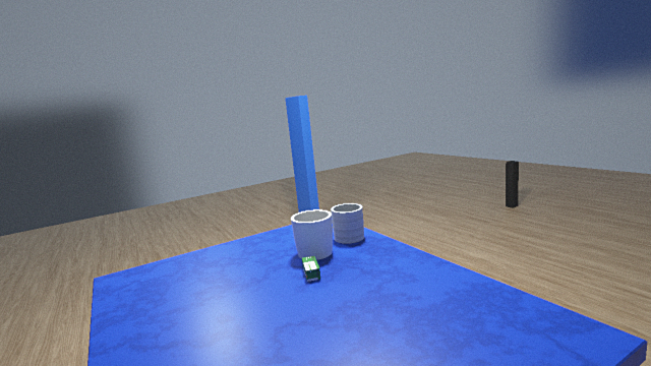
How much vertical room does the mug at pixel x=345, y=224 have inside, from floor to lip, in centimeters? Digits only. 7.1
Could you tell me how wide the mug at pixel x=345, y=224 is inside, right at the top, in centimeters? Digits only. 6.4
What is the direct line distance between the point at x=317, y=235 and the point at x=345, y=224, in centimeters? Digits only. 9.9
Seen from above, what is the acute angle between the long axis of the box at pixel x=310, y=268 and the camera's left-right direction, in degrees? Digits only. 79
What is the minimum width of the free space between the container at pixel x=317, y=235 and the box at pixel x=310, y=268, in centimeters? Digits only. 2.7
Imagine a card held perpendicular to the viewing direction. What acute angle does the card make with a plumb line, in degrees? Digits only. 12
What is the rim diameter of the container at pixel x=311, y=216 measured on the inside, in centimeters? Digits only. 7.7
